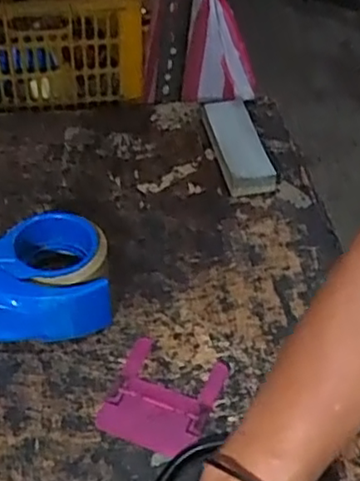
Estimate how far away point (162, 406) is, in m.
0.557
